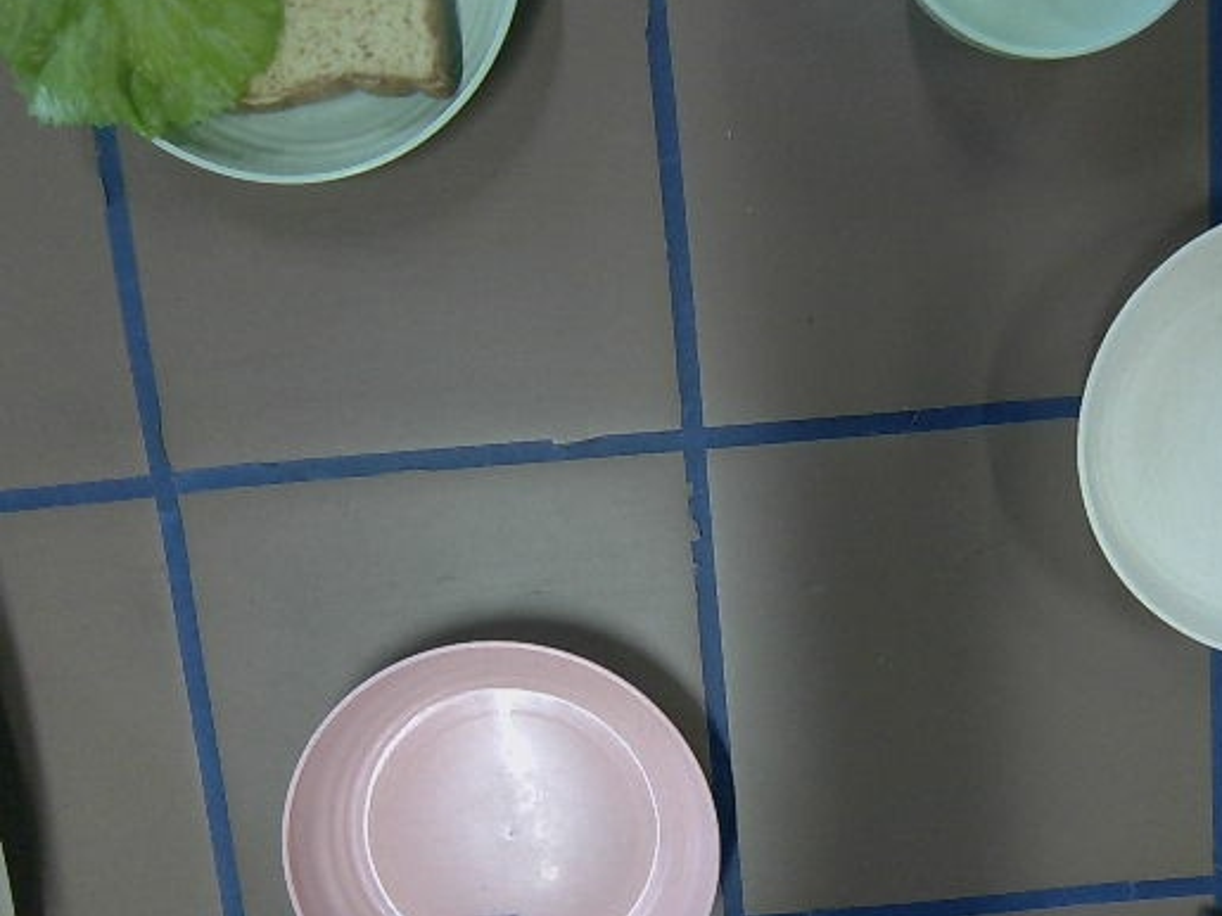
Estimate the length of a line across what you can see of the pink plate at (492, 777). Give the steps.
True size ~ 20.6 cm
Opposite edges: (288, 803), (716, 878)
Size in the image = sqrt((716 - 288)**2 + (878 - 803)**2) = 435 px
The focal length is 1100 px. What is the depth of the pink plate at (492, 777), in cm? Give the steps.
Distance from the camera = focal length * true size / size in the image = 1100 * 20.6 / 435 = 52.1 cm
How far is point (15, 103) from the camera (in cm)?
47.3
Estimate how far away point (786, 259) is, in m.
0.491
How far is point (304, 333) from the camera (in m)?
0.492
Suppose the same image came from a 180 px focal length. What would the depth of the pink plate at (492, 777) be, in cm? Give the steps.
Distance from the camera = focal length * true size / size in the image = 180 * 20.6 / 435 = 8.5 cm
